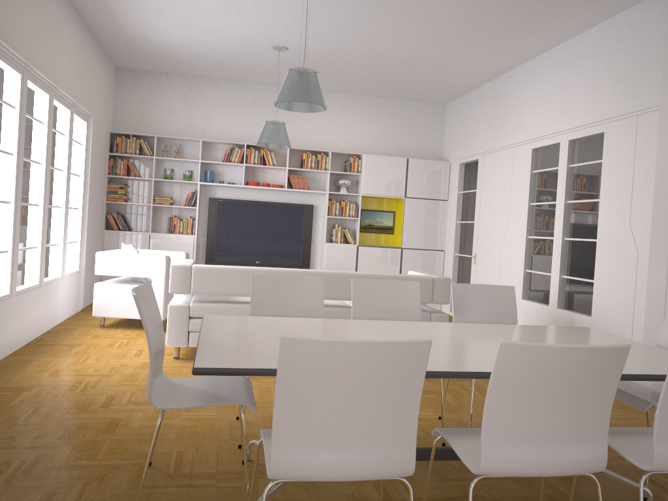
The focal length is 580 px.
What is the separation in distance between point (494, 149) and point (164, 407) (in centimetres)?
654

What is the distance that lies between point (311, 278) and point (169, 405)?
1518 millimetres

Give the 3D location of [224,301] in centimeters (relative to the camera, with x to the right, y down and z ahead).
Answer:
(-100, 58, 528)

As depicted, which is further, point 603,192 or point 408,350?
point 603,192

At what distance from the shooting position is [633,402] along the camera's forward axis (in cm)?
296

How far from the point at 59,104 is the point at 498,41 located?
15.9 ft

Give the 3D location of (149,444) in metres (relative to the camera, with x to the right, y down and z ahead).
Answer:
(-1.02, 1.14, 3.18)

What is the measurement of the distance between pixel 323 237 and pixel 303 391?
7.55 meters

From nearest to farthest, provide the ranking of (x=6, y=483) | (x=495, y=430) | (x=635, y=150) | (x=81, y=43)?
(x=495, y=430) < (x=6, y=483) < (x=635, y=150) < (x=81, y=43)

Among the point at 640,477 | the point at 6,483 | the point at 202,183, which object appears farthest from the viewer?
the point at 202,183

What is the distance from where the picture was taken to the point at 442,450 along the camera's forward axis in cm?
289

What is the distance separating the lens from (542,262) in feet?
22.2

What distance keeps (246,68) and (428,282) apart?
4662 millimetres

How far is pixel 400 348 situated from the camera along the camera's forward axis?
5.76 feet

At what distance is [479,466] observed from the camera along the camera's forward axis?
2016 mm

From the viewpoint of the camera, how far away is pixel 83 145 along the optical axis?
7.21 m

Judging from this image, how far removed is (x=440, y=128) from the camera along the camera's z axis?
32.5 ft

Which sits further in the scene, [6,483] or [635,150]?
[635,150]

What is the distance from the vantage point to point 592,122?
585 centimetres

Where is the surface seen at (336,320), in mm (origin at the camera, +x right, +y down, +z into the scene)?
(13, 474, 3333)

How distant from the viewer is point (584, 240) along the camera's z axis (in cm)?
599

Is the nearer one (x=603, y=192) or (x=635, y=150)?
(x=635, y=150)

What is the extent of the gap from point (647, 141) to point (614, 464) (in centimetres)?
303
